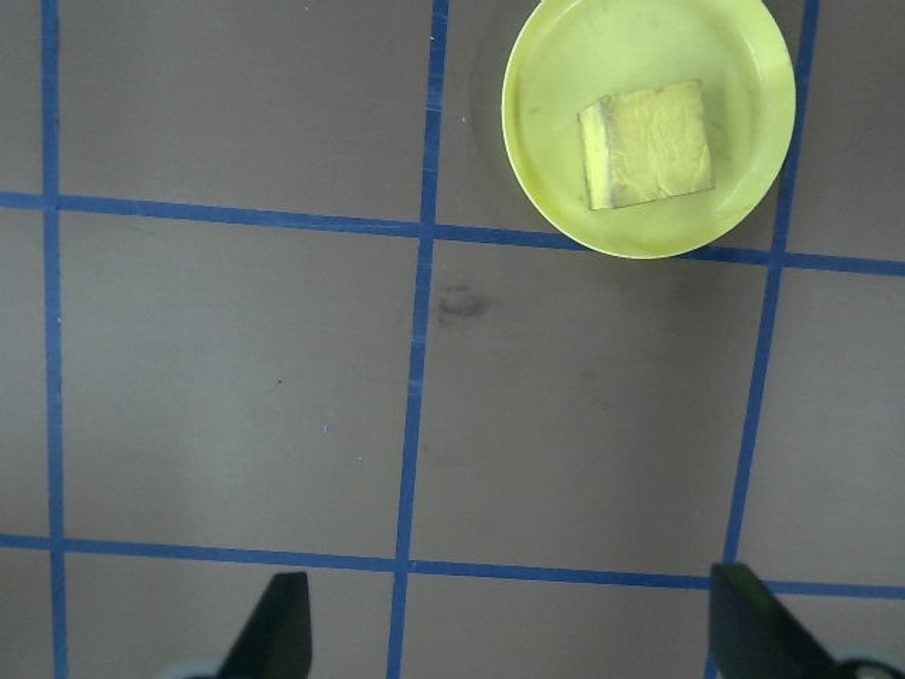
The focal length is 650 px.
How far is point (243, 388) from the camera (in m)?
0.443
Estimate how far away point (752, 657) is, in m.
0.123
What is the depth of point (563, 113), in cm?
41.8
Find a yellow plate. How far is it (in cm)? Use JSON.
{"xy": [583, 50], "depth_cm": 41.2}
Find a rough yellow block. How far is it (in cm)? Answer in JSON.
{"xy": [642, 137], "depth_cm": 36.5}
